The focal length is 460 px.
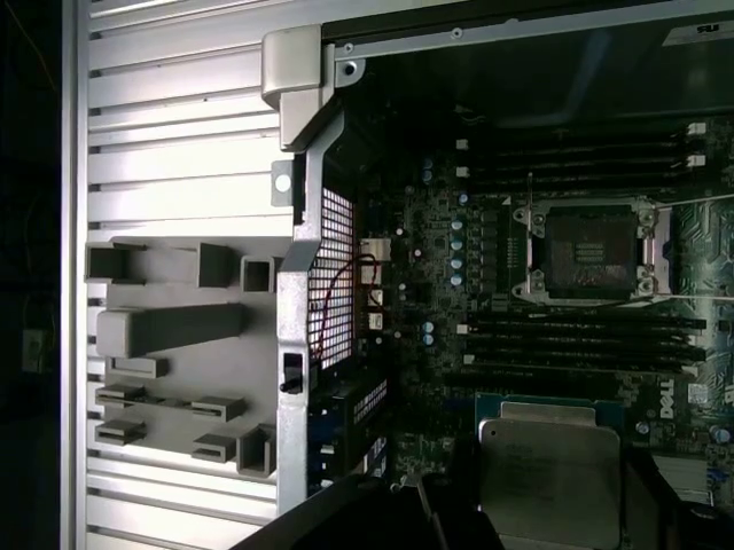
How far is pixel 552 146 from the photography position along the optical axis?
28.6 cm

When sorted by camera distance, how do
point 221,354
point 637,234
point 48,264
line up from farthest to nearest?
1. point 48,264
2. point 221,354
3. point 637,234

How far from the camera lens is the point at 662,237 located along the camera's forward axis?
0.862 feet

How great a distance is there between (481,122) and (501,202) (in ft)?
0.172

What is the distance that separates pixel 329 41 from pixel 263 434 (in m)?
0.278

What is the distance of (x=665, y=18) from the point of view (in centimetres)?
15.7

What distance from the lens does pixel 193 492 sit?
38.3 centimetres

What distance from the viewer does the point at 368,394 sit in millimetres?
269

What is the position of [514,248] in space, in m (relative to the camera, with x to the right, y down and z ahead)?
(0.097, -0.023, 0.294)

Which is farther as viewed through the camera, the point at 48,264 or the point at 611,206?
the point at 48,264

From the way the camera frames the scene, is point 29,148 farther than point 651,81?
Yes

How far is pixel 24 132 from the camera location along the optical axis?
1.435 metres

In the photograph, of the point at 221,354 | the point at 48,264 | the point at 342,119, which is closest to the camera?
the point at 342,119

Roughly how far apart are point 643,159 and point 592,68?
0.098 m

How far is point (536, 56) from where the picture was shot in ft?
0.619

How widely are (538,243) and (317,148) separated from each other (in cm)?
15.9

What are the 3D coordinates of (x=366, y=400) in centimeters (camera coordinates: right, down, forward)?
(0.1, 6.8, 26.4)

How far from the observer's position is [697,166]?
256 millimetres

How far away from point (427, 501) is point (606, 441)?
0.232ft

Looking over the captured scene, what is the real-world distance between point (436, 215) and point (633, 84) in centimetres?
13.1

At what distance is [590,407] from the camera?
163mm

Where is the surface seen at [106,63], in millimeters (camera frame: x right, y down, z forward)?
(-238, -203, 414)

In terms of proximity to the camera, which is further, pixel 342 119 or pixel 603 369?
pixel 603 369
